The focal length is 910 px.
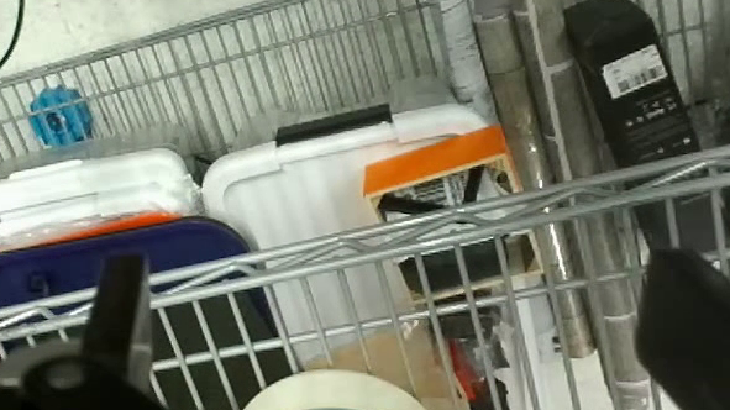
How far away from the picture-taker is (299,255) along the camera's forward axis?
48.9 cm

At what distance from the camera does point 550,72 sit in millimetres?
967

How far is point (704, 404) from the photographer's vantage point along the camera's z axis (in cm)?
14.8

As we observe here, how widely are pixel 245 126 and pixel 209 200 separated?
0.241 meters

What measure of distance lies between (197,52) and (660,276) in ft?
3.273

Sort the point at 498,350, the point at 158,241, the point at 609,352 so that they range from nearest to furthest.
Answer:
the point at 158,241
the point at 498,350
the point at 609,352

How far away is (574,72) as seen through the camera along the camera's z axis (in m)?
0.968

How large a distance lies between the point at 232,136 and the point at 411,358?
387 mm

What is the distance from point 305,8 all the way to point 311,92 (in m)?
0.106

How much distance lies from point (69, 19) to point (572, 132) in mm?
645

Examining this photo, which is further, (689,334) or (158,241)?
(158,241)

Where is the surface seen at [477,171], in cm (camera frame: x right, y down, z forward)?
(10.2, -3.2, 86.8)

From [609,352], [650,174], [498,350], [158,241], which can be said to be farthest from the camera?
[609,352]

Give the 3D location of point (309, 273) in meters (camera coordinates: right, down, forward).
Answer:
(-0.030, 0.036, 0.476)

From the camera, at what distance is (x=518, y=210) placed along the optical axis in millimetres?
500

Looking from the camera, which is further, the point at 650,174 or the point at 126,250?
the point at 126,250

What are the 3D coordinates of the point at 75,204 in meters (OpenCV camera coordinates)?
(-0.297, 0.000, 0.903)

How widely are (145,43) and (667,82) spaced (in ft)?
1.870

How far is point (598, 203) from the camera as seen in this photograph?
0.457 m

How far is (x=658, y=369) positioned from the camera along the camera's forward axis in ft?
0.541

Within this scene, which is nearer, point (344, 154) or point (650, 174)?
point (650, 174)

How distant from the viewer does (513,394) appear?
1023 millimetres

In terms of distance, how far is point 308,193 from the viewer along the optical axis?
36.02 inches
